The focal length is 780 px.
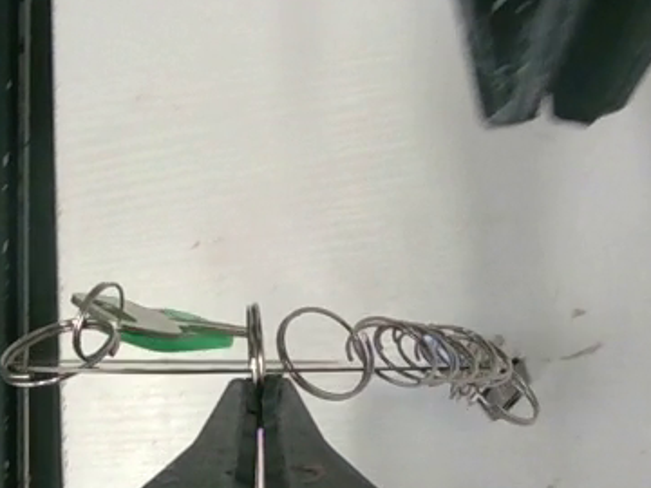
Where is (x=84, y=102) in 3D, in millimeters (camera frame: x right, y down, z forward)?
(-120, -70, 384)

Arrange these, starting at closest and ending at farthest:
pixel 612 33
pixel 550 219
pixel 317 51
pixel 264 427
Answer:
pixel 264 427, pixel 612 33, pixel 550 219, pixel 317 51

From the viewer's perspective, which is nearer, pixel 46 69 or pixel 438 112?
pixel 438 112

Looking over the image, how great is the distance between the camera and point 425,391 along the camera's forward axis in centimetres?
33.3

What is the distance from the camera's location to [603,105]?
0.159 metres

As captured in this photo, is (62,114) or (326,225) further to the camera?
(62,114)

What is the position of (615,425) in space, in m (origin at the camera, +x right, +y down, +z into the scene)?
(0.117, 0.074, 0.321)

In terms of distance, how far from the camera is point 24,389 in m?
0.360

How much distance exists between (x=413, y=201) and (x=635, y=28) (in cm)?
20.8

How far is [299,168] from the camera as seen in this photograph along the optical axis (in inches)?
14.26

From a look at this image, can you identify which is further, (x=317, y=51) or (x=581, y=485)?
(x=317, y=51)

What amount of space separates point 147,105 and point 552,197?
192 millimetres

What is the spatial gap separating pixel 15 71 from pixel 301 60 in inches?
5.89

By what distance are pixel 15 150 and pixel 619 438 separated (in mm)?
310

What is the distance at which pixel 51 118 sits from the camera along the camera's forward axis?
0.388m

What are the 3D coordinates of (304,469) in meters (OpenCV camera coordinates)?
(-0.003, 0.028, 0.097)

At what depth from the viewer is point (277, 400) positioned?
0.127 meters

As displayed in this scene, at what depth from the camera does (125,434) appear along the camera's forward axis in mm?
345

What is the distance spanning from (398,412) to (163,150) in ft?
0.539

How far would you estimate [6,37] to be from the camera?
40.1cm

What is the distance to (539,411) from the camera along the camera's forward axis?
1.068ft

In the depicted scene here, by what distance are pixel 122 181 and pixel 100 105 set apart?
0.041m

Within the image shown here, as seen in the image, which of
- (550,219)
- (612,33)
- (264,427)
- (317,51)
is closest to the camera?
(264,427)
